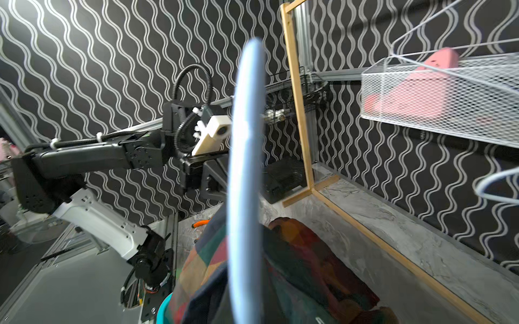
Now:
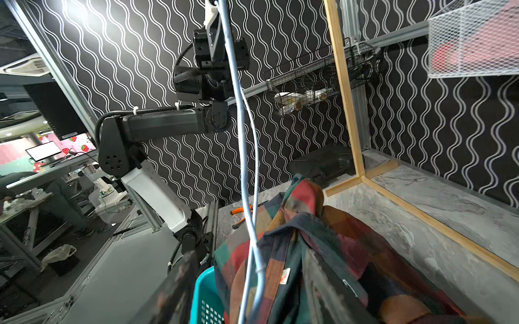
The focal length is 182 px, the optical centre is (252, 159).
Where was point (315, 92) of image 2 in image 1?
[274, 112]
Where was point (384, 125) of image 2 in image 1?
[329, 144]
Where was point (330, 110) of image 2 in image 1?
[287, 127]
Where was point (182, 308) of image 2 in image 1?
on the gripper
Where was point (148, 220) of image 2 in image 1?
[92, 239]
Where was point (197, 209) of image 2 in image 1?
[153, 223]
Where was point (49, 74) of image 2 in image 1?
out of view
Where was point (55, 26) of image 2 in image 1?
out of view
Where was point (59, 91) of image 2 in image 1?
out of view
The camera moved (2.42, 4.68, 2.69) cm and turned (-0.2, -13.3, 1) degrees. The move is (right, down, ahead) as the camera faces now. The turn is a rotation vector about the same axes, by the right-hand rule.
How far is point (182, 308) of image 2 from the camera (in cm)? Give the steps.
Same point in image 1: it moves with the camera, so can't triangulate
Estimated depth ≈ 6.4 cm
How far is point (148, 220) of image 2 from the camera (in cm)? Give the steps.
Same point in image 1: (92, 239)
Lens distortion: small, but non-square pixels can throw off triangulation
Estimated depth ≈ 79.6 cm
